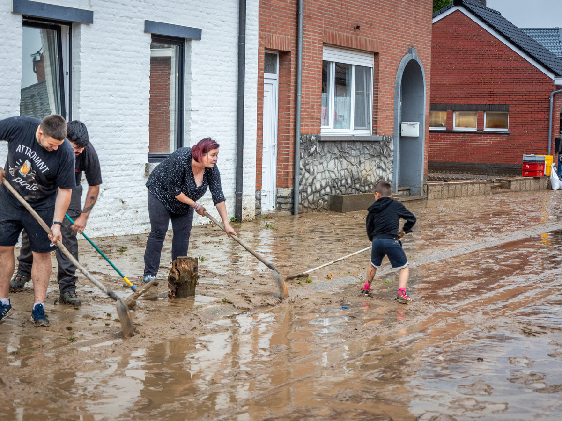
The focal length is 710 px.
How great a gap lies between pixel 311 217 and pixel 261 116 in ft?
7.31

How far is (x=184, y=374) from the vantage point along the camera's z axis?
4828 mm

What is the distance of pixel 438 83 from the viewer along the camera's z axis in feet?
94.6

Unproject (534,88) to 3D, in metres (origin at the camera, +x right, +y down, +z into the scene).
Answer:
(9.57, -4.63, 26.86)

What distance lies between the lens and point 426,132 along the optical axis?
1867cm

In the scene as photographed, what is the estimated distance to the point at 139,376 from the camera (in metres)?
4.74

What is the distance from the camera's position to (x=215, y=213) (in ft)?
39.9

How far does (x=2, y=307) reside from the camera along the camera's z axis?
18.8 feet

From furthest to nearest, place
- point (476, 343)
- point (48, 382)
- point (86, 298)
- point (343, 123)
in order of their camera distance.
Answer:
point (343, 123)
point (86, 298)
point (476, 343)
point (48, 382)

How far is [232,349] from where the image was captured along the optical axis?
546 cm

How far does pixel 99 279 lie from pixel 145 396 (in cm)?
334

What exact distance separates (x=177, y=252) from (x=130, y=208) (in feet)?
11.9

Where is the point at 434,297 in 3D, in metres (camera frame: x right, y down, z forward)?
(1.63, 0.93, 7.57)

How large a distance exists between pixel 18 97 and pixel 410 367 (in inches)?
254

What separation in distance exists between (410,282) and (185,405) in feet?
15.2

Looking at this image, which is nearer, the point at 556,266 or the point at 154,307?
the point at 154,307

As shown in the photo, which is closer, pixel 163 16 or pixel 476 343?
pixel 476 343

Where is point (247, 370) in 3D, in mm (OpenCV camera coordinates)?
(-238, 1121, 4967)

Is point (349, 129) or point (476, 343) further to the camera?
point (349, 129)

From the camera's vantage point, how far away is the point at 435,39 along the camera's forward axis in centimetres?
2868

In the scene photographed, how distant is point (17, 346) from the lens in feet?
17.0

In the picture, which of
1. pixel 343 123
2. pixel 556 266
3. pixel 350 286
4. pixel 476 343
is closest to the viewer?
pixel 476 343

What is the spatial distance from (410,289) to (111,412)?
15.1ft
